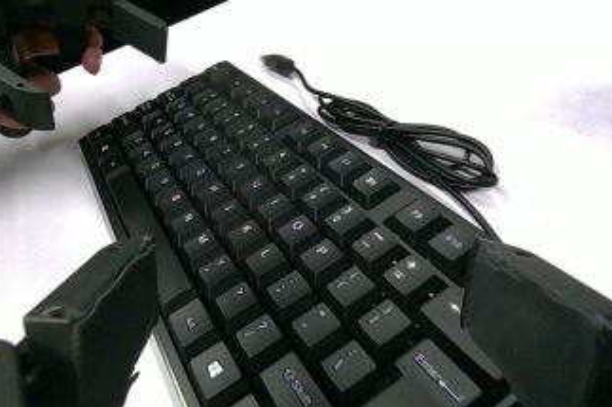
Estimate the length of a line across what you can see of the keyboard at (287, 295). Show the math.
Physical size ≈ 12.9 cm
Endpoints: (162, 345), (468, 223)
Apparent size = √((468 - 162)² + (345 - 223)²) = 329 px
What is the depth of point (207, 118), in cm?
27.2
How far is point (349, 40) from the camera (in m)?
0.335
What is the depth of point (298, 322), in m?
0.149
